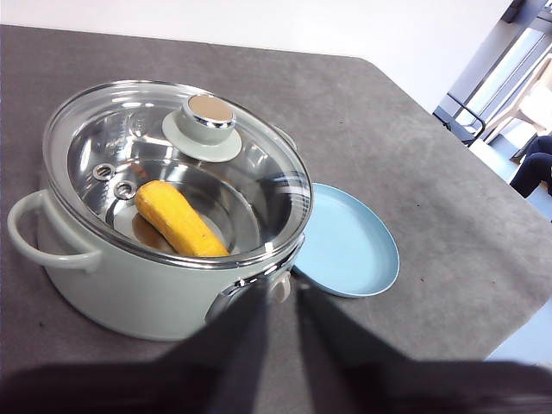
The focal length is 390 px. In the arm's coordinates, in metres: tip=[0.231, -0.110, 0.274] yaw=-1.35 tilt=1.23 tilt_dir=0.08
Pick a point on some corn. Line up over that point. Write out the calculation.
Corn: pixel (179, 220)
Spot straight below the gripper: below the picture
Offset right in the picture ~ -0.039 m
Offset up in the picture ~ 0.190 m
Picture right, in the arm's axes = (cos(yaw), sin(yaw)) = (cos(-1.35), sin(-1.35)) = (0.219, -0.976)
Picture up, in the arm's axes = (-sin(yaw), cos(yaw)) = (0.976, 0.219)
Move = offset right * picture right + offset up * picture up = -0.039 * (0.219, -0.976) + 0.190 * (0.976, 0.219) = (0.177, 0.080) m
New position = tip + move = (0.231, -0.110) + (0.177, 0.080) = (0.408, -0.030) m
Distance to move = sqrt(0.177**2 + 0.080**2) = 0.194 m
Already lined up (within 0.02 m)? 0.194 >= 0.02, so no
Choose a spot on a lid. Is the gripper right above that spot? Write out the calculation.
Lid: pixel (173, 165)
Spot straight below the gripper: below the picture
Offset right in the picture ~ -0.061 m
Offset up in the picture ~ 0.264 m
Picture right, in the arm's axes = (cos(yaw), sin(yaw)) = (cos(-1.35), sin(-1.35)) = (0.219, -0.976)
Picture up, in the arm's axes = (-sin(yaw), cos(yaw)) = (0.976, 0.219)
Move = offset right * picture right + offset up * picture up = -0.061 * (0.219, -0.976) + 0.264 * (0.976, 0.219) = (0.244, 0.117) m
New position = tip + move = (0.231, -0.110) + (0.244, 0.117) = (0.475, 0.007) m
Distance to move = sqrt(0.244**2 + 0.117**2) = 0.271 m
Lined up (within 0.02 m)? 0.271 >= 0.02, so no
